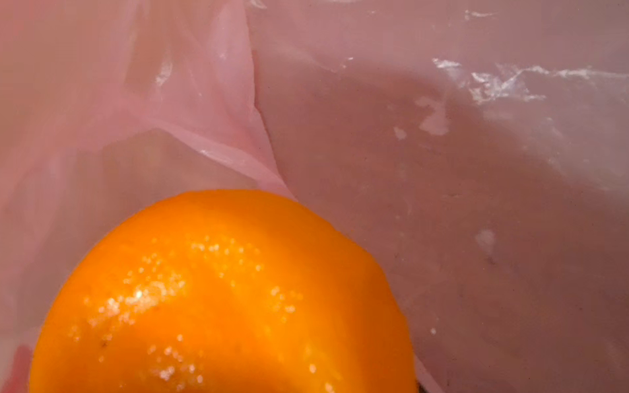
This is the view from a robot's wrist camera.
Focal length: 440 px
Let me know the depth of the orange fruit near (222, 362). [inches] A rough figure will do. Just the number.
3
How far does the camera sit from pixel (161, 349) (inches)? A rough figure will do. Just the number.
3
please estimate depth for pixel (499, 336)
[inches] A rough figure will do. Just the number.
6
does pixel (165, 386) sit closer to the lens than pixel (525, 378) does
Return a boolean.
True
How much distance separates the camera from pixel (622, 82) (inches)? A rough figure will do. Just the number.
7
